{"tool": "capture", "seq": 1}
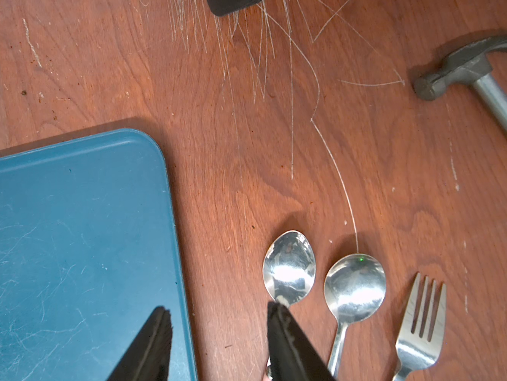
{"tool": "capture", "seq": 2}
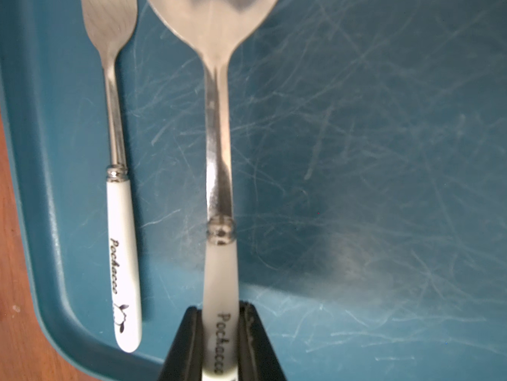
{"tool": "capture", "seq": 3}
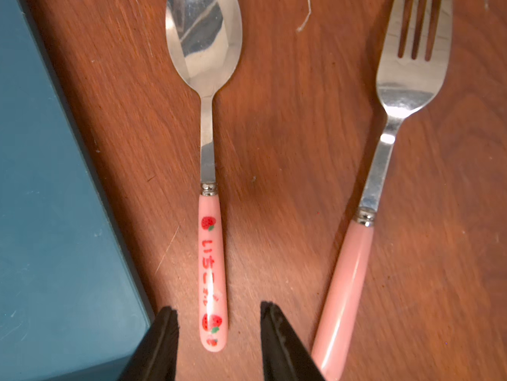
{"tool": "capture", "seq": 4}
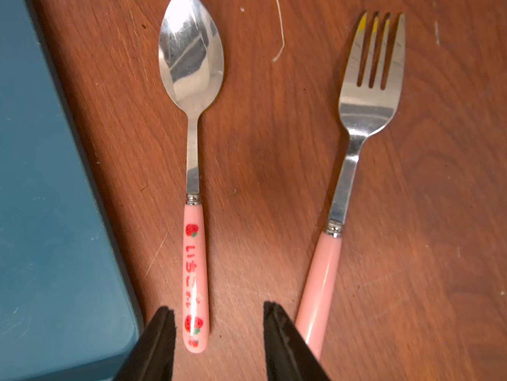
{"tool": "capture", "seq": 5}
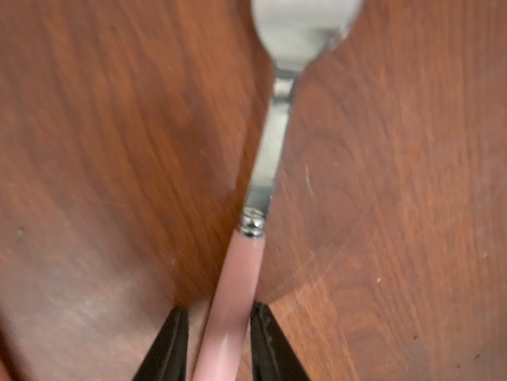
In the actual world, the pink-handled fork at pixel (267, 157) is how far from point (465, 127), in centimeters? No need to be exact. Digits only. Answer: 7
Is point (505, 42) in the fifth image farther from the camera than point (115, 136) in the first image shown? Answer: no
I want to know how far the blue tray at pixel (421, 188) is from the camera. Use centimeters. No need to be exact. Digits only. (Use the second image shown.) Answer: 10
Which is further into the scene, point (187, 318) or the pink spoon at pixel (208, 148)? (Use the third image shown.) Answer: point (187, 318)
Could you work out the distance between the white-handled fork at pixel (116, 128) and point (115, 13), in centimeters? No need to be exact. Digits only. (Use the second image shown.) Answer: 4
